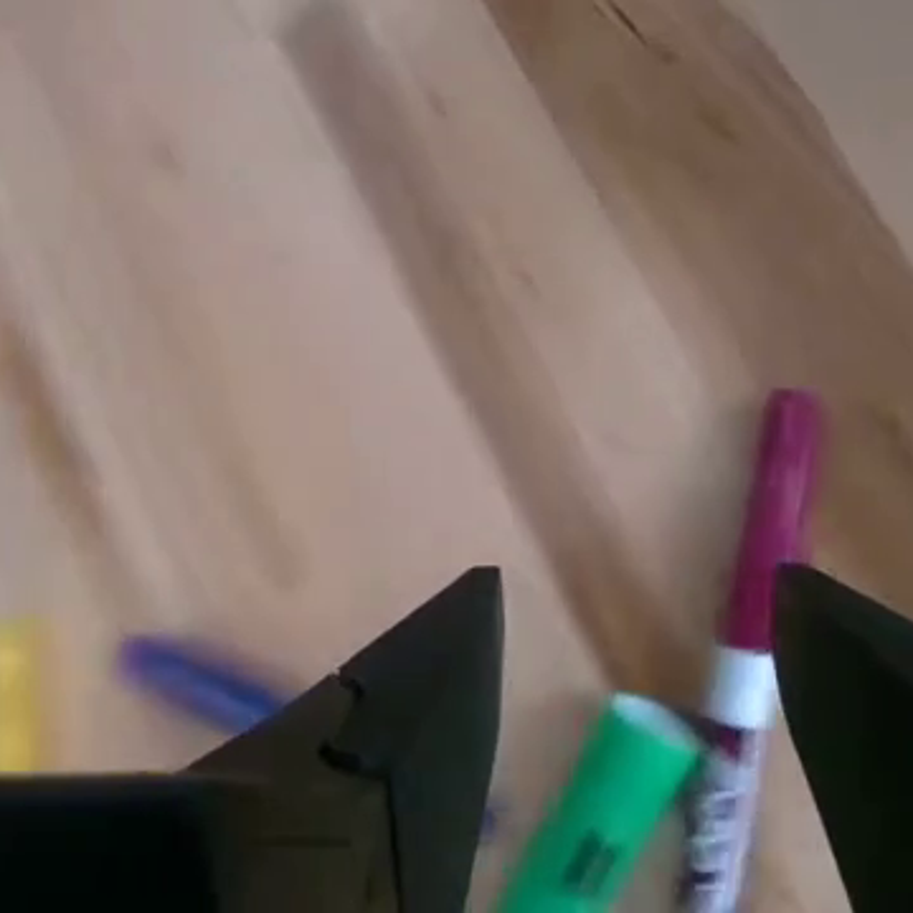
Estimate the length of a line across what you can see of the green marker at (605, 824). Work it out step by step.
Physical size ≈ 1.9 cm
Opposite edges: (558, 798), (646, 847)
Size in pixels = √((646 − 558)² + (847 − 798)²) = 101 px
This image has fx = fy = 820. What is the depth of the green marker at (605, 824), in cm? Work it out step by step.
Depth = focal length × physical size ÷ size in pixels = 820 × 1.9 ÷ 101 = 15.4 cm
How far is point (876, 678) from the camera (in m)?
0.076
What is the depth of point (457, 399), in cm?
17.1
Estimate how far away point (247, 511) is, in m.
0.182
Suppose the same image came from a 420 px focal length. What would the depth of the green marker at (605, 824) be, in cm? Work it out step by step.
Depth = focal length × physical size ÷ size in pixels = 420 × 1.9 ÷ 101 = 7.9 cm
